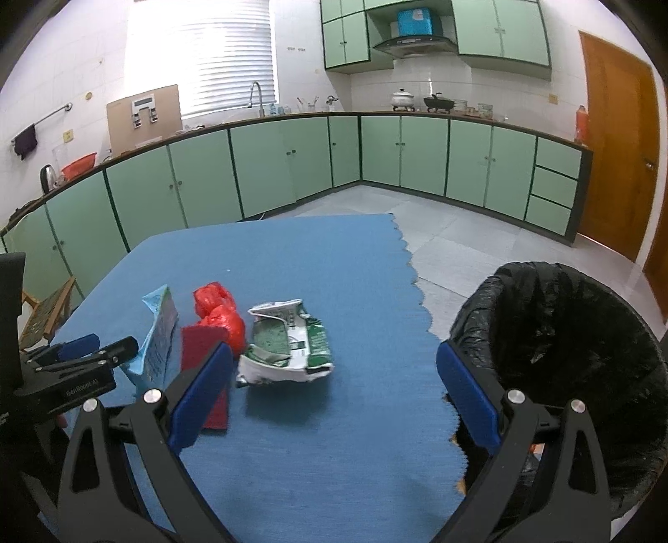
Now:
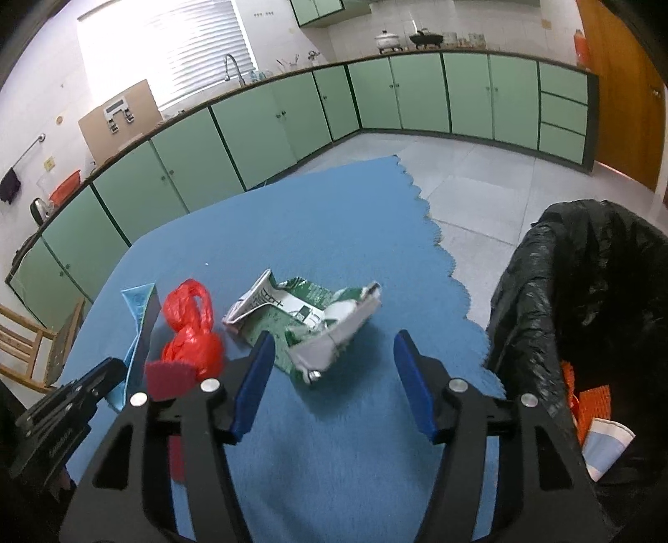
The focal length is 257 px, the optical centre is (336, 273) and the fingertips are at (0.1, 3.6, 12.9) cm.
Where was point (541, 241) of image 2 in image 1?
[490, 287]
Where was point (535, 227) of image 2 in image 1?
[489, 278]
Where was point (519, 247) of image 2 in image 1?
[475, 292]
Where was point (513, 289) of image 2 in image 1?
[463, 317]
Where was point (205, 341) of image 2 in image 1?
[235, 324]
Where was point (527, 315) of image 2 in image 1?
[469, 330]
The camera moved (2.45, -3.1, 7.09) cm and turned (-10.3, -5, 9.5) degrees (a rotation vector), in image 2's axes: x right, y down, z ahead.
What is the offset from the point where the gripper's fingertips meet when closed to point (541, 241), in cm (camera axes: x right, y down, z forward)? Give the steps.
Match in image 1: (490, 287)
Lens distortion: too large to triangulate
Depth ≈ 14.9 cm
Right of the camera ≈ 15.7 cm
Down from the camera ≈ -2.5 cm
From the fingertips = (right, down, depth) − fingertips = (15.7, -2.5, 14.9) − (0.1, 3.6, 12.9) = (15.6, -6.1, 2.0) cm
Between the fingers? no
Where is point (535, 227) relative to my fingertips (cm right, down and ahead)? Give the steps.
Match in image 1: (489, 278)
Lens distortion: too large to triangulate
Depth ≈ 16.7 cm
Right of the camera ≈ 17.0 cm
Down from the camera ≈ -4.0 cm
From the fingertips = (right, down, depth) − fingertips = (17.0, -4.0, 16.7) − (0.1, 3.6, 12.9) = (16.9, -7.6, 3.8) cm
Between the fingers? no
